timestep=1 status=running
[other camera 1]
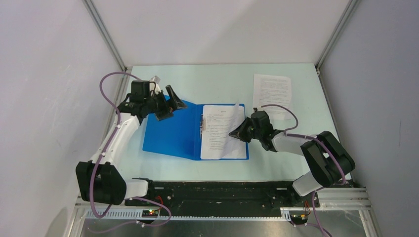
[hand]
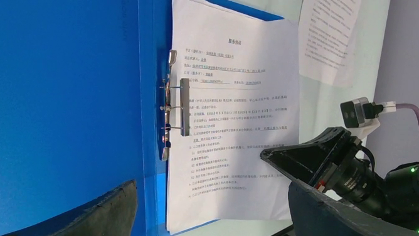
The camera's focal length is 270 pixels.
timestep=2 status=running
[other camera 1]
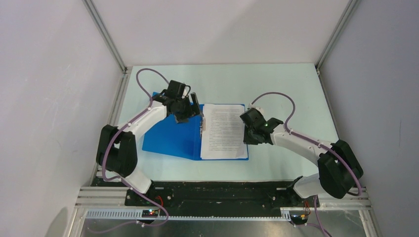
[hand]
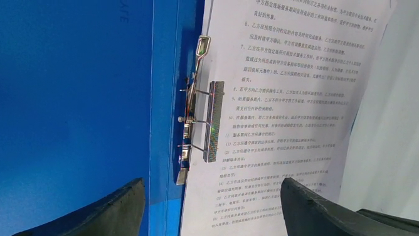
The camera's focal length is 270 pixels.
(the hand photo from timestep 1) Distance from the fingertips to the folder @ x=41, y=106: 191mm.
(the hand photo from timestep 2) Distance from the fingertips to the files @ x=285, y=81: 157mm.
